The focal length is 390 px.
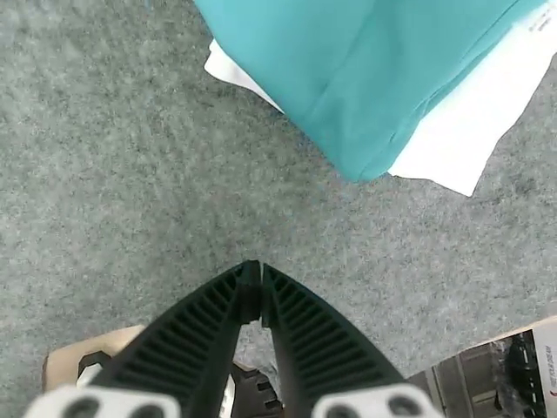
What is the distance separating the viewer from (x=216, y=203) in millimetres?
236

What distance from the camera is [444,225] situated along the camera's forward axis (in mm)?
252

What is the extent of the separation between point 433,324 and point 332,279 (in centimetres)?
7.9

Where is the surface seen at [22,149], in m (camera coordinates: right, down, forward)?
(-0.149, -0.034, 0.220)

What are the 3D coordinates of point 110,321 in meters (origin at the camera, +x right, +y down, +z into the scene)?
(-0.113, 0.072, 0.253)

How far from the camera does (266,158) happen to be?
23.1 centimetres

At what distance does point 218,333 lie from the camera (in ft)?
0.322

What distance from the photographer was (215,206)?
0.237 m

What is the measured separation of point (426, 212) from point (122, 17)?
0.207 metres

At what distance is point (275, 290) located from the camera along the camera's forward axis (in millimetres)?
119

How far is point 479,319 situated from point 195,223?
20.2 centimetres

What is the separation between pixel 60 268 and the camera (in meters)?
0.241

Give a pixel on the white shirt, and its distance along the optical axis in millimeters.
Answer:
(470, 131), 188 millimeters

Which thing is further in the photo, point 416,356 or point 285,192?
point 416,356

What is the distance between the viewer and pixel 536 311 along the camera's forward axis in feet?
0.900

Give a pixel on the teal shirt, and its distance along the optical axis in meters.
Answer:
(374, 78), 0.158 meters

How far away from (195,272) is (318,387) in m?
0.177

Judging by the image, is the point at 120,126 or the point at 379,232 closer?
the point at 120,126
